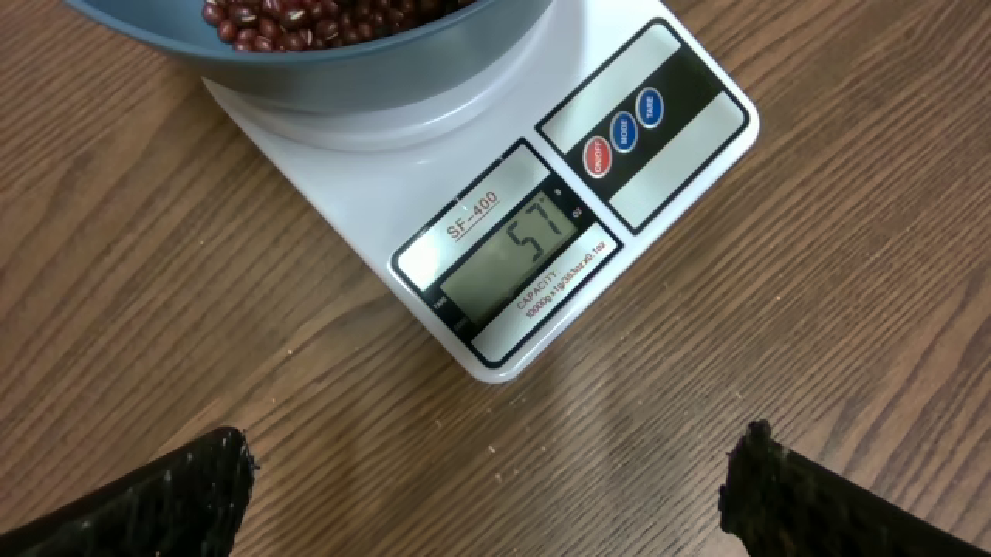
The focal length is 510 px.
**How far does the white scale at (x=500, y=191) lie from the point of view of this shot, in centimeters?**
approx. 18.3 cm

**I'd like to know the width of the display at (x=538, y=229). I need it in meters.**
approx. 0.020 m

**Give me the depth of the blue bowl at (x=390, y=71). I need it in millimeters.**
approx. 121 mm

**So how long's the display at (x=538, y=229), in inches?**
approx. 2.0 in

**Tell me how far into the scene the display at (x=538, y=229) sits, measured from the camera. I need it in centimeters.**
approx. 18.4 cm

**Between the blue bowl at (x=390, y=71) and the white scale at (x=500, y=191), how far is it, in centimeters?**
approx. 7.0 cm

